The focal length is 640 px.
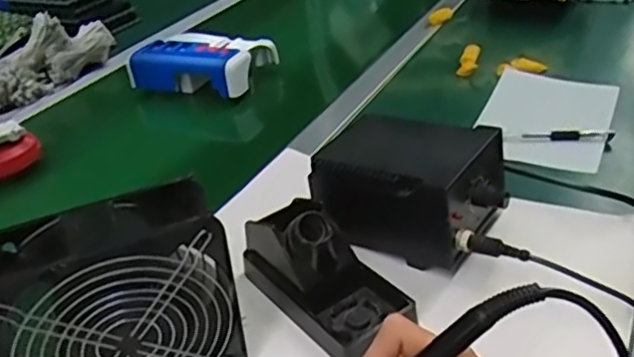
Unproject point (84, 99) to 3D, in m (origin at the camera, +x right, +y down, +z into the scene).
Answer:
(-0.394, -0.134, 1.081)

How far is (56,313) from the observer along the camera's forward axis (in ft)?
1.223

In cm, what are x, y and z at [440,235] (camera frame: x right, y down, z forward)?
(10.0, 4.7, 51.9)

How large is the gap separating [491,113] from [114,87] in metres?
0.626

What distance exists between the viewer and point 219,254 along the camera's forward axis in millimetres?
413

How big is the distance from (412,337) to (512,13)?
81.3cm

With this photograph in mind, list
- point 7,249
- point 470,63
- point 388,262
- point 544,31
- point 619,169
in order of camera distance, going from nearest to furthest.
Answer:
point 7,249
point 388,262
point 619,169
point 470,63
point 544,31

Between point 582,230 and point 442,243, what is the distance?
0.143 metres

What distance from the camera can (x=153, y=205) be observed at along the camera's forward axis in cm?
41.9

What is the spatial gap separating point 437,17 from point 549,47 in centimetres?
18.9

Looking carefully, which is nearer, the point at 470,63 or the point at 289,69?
the point at 470,63

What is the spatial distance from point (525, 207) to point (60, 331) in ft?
1.343

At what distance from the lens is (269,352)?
48.4cm

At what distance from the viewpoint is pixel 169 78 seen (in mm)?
883

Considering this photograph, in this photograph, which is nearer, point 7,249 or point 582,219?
point 7,249

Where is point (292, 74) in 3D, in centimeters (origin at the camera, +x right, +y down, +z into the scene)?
(-6.2, -26.6, 162.9)

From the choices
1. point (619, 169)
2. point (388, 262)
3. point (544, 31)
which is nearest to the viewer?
point (388, 262)

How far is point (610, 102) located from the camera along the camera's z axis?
768 mm

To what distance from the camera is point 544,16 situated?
1.009 metres

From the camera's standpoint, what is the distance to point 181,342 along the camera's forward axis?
0.425 meters

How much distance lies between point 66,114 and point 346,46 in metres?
1.168

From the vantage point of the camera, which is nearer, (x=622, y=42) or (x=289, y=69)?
(x=622, y=42)

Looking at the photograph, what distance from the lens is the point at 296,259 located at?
49.4cm
